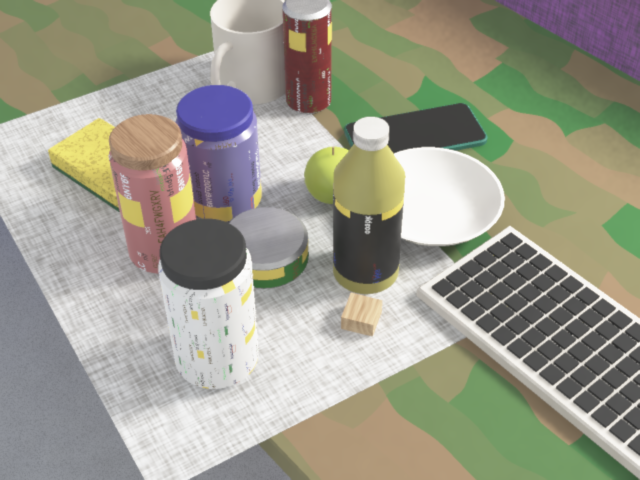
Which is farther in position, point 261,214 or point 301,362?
point 261,214

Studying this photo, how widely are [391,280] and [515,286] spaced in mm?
117

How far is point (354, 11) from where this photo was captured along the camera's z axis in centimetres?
129.4

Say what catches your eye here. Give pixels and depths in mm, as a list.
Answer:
- jar [209,302]: 785 mm
- block [361,314]: 910 mm

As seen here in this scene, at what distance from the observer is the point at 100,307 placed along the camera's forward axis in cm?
94.1

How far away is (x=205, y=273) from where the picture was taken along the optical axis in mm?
773

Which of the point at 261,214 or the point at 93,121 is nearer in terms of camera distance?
the point at 261,214

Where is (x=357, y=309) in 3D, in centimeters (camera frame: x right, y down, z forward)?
(3.5, 6.4, 91.5)

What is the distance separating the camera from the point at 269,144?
3.631ft

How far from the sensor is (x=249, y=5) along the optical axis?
3.808 feet

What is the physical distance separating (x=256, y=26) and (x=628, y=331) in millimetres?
567

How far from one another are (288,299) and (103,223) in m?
0.22

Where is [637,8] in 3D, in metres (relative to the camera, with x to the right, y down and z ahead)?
(0.396, -0.289, 1.234)

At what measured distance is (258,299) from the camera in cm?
94.7

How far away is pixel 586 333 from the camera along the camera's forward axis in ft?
2.94

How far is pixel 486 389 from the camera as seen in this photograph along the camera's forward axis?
87.2 centimetres

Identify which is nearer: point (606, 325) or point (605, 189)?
point (606, 325)

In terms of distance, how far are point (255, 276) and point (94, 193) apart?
22.3 centimetres
